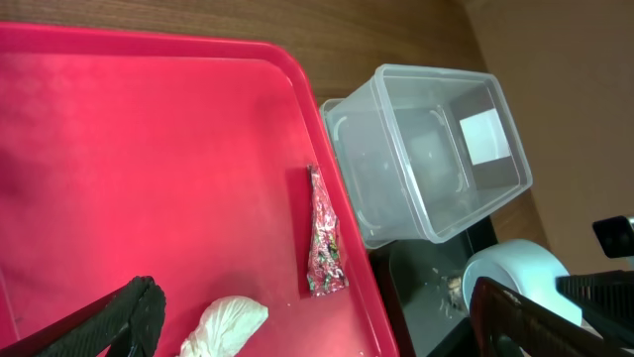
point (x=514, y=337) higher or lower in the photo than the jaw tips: lower
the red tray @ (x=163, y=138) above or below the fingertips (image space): above
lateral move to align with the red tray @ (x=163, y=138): left by 0.13 m
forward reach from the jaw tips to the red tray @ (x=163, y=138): 0.18 m
